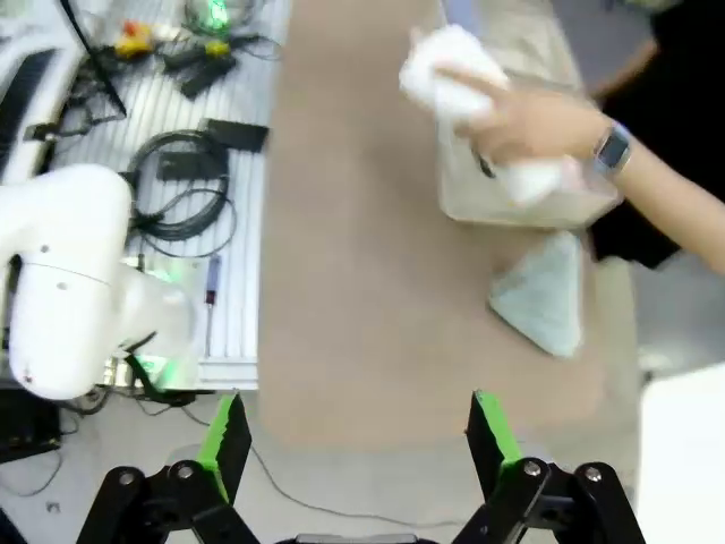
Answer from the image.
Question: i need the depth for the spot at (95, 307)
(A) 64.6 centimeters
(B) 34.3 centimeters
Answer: B

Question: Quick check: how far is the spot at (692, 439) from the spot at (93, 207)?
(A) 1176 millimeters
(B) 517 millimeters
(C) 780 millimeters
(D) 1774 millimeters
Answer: A

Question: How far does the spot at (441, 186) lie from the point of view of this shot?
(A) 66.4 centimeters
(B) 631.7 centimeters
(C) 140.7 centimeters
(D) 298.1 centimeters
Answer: A

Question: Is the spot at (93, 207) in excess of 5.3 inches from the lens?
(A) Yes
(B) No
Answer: A

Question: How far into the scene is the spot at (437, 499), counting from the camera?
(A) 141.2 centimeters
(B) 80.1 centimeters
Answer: A

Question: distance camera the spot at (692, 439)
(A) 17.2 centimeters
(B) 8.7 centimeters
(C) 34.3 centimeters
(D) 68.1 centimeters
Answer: D

